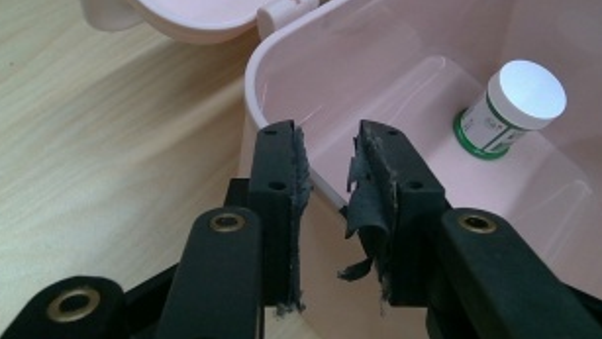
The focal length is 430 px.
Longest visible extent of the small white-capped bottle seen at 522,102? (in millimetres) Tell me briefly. It's about 64 millimeters long.
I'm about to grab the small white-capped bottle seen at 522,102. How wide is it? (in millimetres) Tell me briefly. That'd be about 32 millimeters.
